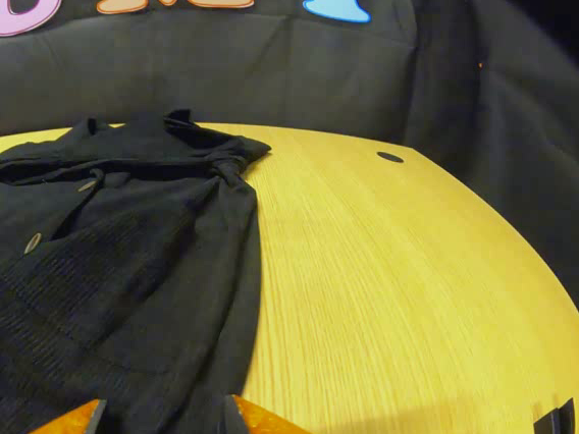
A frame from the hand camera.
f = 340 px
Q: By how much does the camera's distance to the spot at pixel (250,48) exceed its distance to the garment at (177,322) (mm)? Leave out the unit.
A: 560
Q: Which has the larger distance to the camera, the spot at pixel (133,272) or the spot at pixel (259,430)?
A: spot at pixel (133,272)
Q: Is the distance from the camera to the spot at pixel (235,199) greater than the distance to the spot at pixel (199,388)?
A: Yes.
